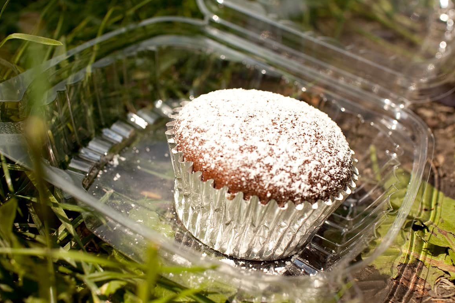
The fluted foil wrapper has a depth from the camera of nine inches.
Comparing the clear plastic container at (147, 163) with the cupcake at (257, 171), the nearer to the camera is the cupcake.
